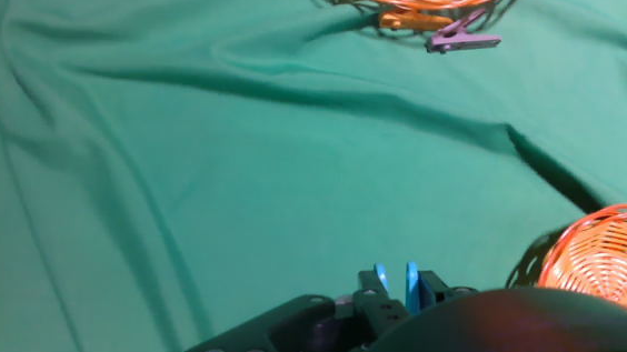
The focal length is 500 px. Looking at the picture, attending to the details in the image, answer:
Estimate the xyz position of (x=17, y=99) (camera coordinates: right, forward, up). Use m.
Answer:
(-0.194, 0.331, 0.050)

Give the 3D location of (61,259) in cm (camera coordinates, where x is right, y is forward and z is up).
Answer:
(-15.9, 31.9, -5.3)

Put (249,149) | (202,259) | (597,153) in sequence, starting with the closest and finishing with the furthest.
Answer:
1. (202,259)
2. (249,149)
3. (597,153)

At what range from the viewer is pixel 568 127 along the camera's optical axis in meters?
0.38

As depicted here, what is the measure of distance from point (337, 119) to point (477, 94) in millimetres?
110

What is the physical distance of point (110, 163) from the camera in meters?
0.33

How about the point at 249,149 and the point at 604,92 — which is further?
the point at 604,92

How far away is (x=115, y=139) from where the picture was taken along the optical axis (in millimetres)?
339

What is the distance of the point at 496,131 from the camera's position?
359mm

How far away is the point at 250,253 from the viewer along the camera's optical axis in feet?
1.10

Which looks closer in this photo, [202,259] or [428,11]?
[202,259]

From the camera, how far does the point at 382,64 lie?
1.244ft

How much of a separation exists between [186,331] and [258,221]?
8.2 cm

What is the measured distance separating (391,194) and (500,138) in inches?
3.52

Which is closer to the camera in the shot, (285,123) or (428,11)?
(285,123)

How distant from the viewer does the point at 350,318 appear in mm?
141

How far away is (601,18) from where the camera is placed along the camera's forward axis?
406 millimetres

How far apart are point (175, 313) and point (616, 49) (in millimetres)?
388

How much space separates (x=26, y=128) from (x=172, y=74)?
0.10 metres

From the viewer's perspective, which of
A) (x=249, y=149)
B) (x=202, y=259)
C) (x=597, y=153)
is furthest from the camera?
(x=597, y=153)

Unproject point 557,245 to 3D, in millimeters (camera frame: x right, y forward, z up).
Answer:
(153, 317, -44)

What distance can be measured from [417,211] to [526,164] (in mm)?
90

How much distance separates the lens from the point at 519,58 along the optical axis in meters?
0.39
